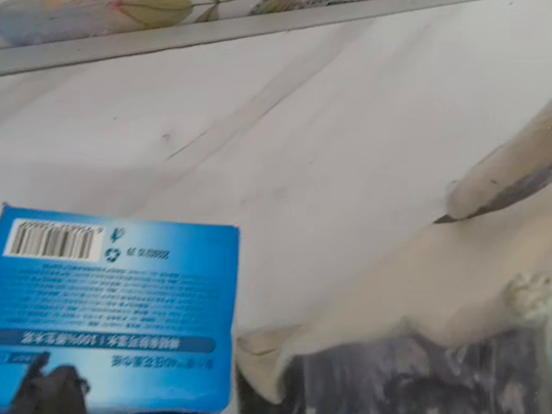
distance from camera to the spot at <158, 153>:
412mm.
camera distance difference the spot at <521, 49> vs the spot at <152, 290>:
240mm.
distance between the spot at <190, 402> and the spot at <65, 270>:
91mm.
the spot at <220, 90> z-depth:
444mm.
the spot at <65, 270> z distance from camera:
301mm.
